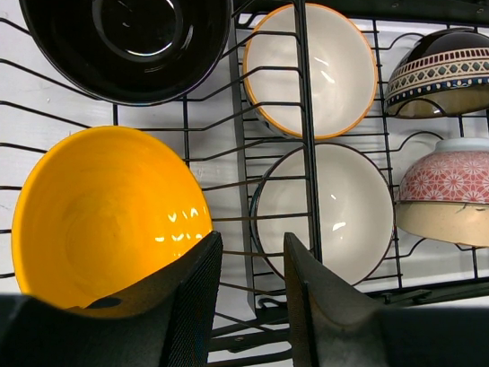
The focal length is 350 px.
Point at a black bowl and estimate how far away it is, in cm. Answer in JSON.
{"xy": [135, 41], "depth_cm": 24.1}
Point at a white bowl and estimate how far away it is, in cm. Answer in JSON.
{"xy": [341, 56], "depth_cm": 30.2}
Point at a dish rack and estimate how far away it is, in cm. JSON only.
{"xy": [30, 109], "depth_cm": 30.5}
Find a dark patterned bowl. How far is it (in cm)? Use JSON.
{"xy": [458, 73], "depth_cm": 27.2}
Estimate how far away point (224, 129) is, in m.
0.342
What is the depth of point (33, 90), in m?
0.308
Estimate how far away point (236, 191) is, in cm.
34.1
